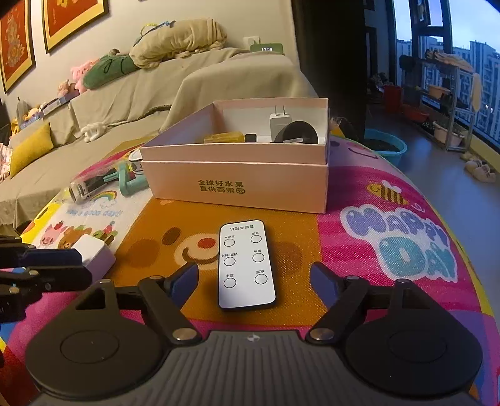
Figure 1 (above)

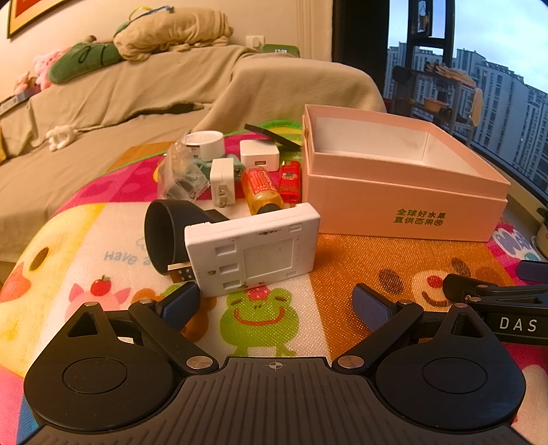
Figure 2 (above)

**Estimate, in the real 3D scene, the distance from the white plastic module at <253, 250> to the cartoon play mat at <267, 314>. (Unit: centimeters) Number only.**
4.1

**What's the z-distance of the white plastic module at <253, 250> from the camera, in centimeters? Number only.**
14.3

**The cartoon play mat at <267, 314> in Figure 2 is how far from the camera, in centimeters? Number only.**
14.8

